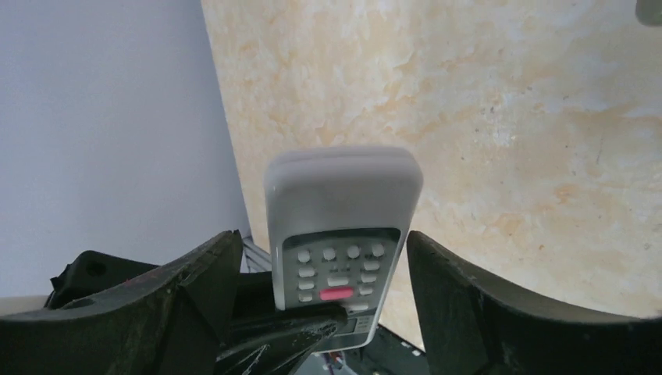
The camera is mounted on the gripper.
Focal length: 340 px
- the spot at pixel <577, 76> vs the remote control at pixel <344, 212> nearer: The remote control at pixel <344, 212>
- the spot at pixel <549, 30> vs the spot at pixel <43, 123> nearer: The spot at pixel <549, 30>
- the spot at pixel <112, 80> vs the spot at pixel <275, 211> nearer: The spot at pixel <275, 211>
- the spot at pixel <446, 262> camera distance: 10 centimetres
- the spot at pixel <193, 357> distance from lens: 9 centimetres
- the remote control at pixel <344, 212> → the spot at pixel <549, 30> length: 18 centimetres
